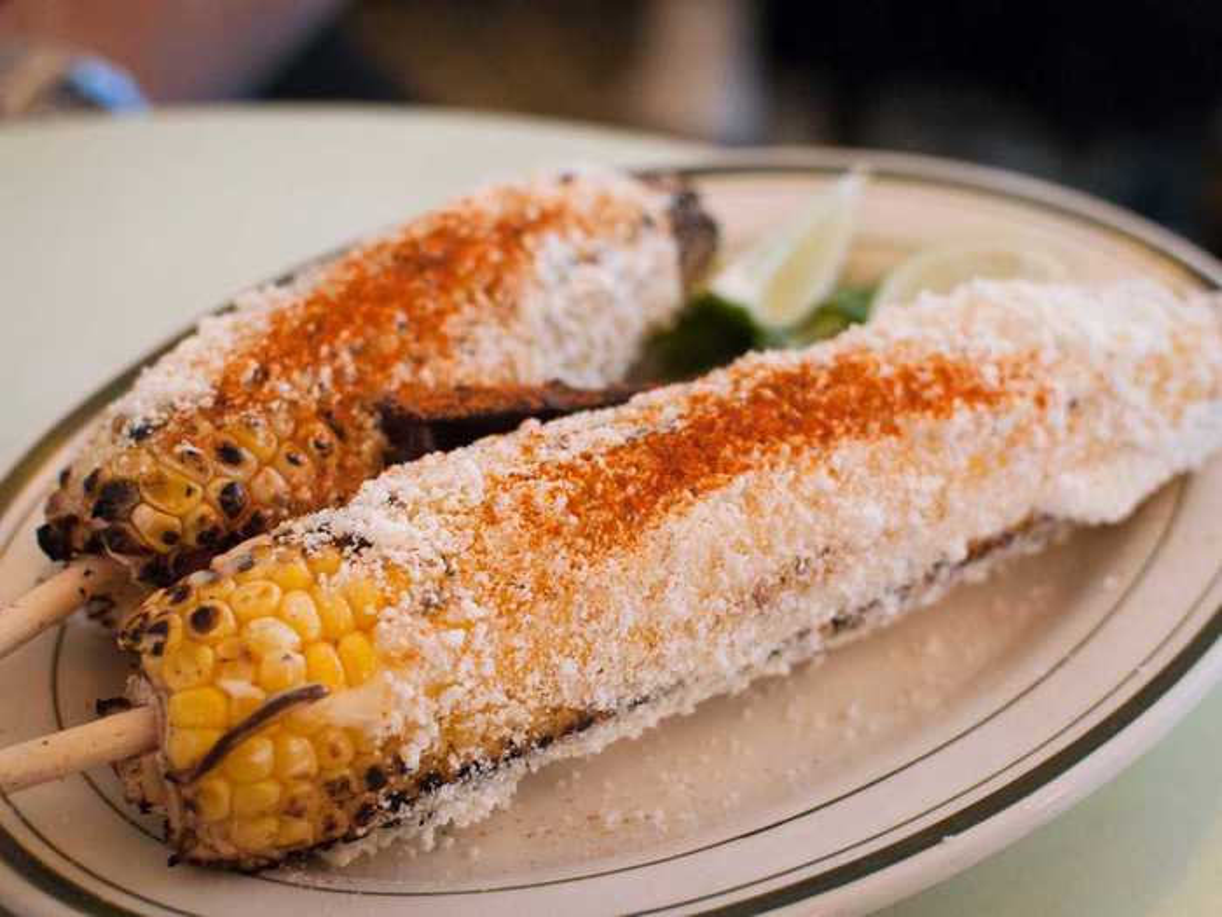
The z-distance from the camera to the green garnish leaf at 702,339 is 44.2 cm.
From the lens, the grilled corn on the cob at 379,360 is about 38.7 cm away.
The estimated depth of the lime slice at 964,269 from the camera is 45.5 cm.
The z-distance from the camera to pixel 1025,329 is 39.2 cm.
